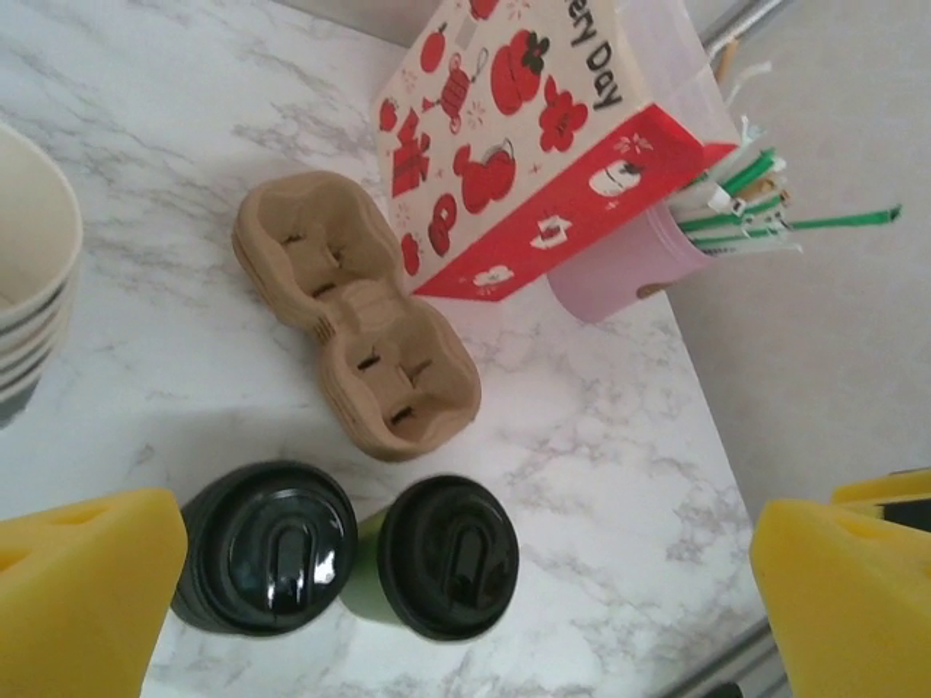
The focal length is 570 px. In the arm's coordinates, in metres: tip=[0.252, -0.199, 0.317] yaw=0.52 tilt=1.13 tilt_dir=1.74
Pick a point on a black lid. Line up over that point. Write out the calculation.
Black lid: pixel (447, 541)
Where the gripper would land: (147, 609)
Gap right in the picture ≈ 0.118 m
Gap up in the picture ≈ 0.034 m
Picture right, in the arm's axes = (cos(yaw), sin(yaw)) = (cos(0.52), sin(0.52)) = (0.868, 0.497)
Picture up, in the arm's axes = (-sin(yaw), cos(yaw)) = (-0.497, 0.868)
Move = gap right × picture right + gap up × picture up = 0.118 × (0.868, 0.497) + 0.034 × (-0.497, 0.868) = (0.086, 0.088) m
Target = tip + move = (0.252, -0.199) + (0.086, 0.088) = (0.338, -0.111) m
Distance to move = √(0.086² + 0.088²) = 0.123 m
Lined up before moving (within 0.02 m)? 0.123 ≥ 0.02, so no
